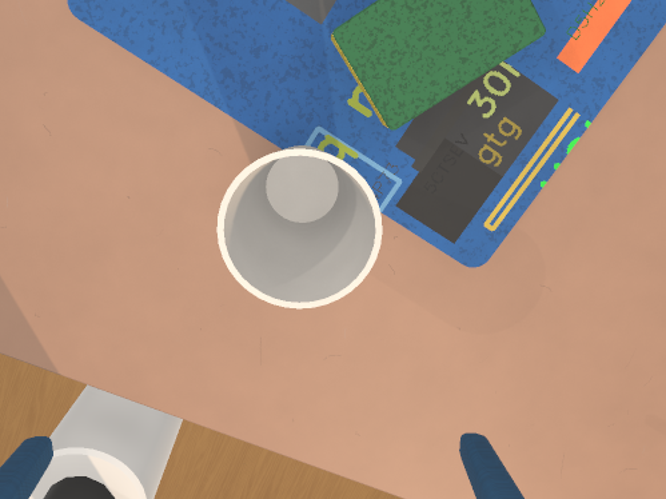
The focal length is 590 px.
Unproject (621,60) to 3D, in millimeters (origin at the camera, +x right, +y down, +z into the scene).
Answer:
(173, -113, 355)

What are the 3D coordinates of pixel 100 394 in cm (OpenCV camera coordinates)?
(-18.3, 11.4, 46.1)

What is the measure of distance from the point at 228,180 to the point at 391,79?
12.0cm

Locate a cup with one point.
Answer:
(299, 228)

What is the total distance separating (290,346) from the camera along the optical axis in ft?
1.316

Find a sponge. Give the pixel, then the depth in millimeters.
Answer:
(439, 30), 314 millimeters

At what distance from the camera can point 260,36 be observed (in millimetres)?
342

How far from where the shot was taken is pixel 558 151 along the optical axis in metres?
0.369

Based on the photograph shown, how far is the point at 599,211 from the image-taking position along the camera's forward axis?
38.3cm

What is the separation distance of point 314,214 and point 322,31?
110 millimetres

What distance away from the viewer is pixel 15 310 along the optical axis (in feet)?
1.267

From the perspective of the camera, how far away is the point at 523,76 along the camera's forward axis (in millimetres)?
355

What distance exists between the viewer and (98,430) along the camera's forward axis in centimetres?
41.5

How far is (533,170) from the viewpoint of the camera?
0.371m
